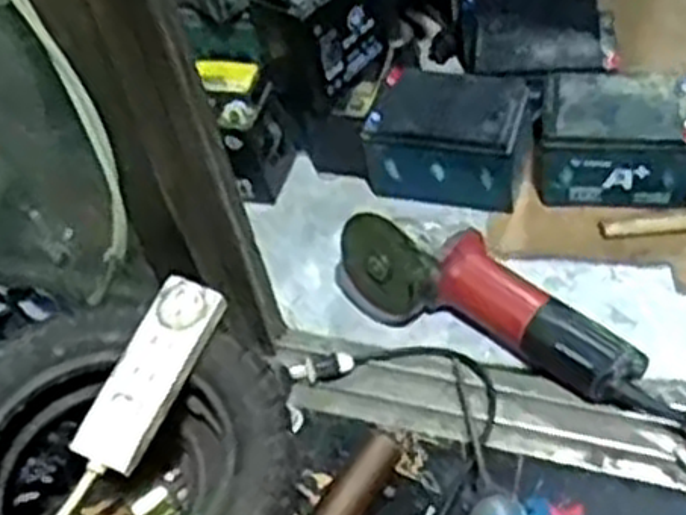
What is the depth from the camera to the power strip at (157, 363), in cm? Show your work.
Opposite edges: (202, 285), (96, 467)
Actual span parallel to the image plane: about 15.2 cm
Span in pixels = sqrt((202 - 96)^2 + (467 - 285)^2) = 211 px
Focal length: about 1050 px
Depth = focal length * actual span / span in pixels = 1050 * 15.2 / 211 = 75.6 cm
